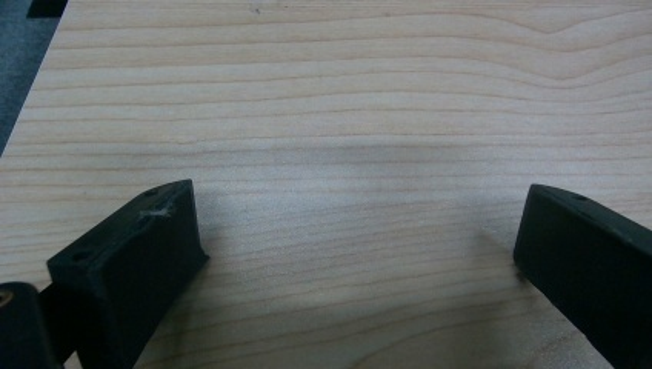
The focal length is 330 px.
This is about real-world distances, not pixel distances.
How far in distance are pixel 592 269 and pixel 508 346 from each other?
40 mm

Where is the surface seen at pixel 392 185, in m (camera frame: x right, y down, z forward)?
(0.022, 0.000, 0.109)

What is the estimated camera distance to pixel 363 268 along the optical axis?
98 millimetres

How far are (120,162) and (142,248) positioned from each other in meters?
0.062

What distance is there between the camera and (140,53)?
13.4 cm

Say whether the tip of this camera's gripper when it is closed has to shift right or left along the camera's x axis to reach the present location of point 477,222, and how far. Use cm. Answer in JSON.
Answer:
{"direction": "right", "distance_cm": 3.8}

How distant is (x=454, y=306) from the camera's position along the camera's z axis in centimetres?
9.3

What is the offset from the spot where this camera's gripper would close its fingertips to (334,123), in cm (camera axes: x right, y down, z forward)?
(-0.7, -2.9, 0.6)

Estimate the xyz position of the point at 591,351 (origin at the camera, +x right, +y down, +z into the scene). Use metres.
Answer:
(0.070, 0.044, 0.088)

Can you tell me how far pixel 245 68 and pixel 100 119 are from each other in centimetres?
5.6

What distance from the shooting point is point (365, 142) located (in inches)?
4.57

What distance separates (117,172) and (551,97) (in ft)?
0.517

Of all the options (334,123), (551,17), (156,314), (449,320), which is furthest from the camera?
(551,17)

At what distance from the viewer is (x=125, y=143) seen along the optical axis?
0.116m

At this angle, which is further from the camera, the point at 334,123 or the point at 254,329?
the point at 334,123

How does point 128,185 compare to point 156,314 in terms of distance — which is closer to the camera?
point 156,314

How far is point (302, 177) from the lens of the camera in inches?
4.36

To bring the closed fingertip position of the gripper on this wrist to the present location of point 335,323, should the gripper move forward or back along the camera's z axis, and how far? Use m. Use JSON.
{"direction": "back", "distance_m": 0.022}

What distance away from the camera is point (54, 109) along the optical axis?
0.401 ft

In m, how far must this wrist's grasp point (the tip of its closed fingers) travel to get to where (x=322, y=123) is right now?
0.032

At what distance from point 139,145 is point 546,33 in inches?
6.55

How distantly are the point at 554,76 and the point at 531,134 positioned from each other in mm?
31

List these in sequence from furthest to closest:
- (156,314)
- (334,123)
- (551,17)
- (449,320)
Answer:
(551,17) > (334,123) > (449,320) > (156,314)

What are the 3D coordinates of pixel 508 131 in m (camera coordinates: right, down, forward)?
(0.064, -0.019, 0.118)

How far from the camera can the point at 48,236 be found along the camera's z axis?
103 mm

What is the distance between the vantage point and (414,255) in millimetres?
100

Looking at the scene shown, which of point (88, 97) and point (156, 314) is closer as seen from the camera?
point (156, 314)
